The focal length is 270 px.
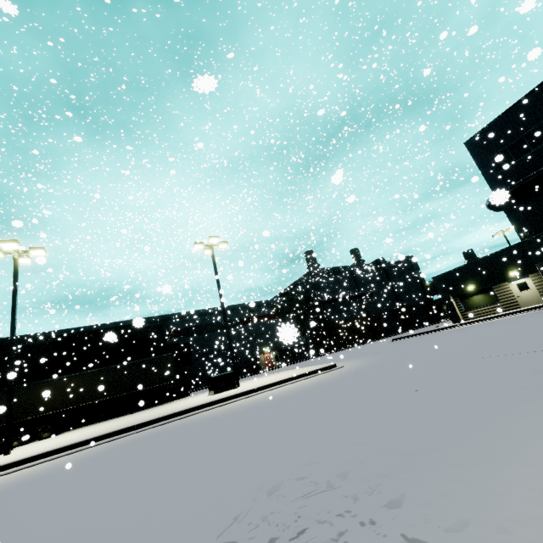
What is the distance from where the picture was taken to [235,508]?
2.55 m

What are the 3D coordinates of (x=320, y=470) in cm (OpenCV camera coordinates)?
(52, 211, 288)

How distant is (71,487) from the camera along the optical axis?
190 inches

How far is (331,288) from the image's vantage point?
178 feet

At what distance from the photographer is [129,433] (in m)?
9.79

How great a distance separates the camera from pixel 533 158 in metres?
20.7

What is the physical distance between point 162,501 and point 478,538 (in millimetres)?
3148

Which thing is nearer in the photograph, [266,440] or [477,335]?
[266,440]

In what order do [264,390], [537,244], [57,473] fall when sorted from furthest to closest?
[537,244] → [264,390] → [57,473]

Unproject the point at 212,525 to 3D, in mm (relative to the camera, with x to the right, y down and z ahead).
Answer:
(-515, 2219, 2371)

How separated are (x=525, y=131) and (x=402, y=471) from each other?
2907 centimetres

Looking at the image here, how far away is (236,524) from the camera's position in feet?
7.48

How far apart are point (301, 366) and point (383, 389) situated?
2207cm

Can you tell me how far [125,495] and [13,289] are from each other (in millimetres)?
15457

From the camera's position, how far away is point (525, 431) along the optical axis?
257 cm

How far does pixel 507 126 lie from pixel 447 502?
98.3 feet

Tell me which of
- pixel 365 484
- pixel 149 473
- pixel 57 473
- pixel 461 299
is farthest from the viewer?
pixel 461 299

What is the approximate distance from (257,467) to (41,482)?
587 centimetres

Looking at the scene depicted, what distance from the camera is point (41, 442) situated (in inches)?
552

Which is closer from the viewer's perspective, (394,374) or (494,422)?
(494,422)

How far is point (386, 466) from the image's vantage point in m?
2.62

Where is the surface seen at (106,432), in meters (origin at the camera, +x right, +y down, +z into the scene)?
(-6.03, 5.88, 9.92)

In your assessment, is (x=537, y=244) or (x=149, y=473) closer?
(x=149, y=473)
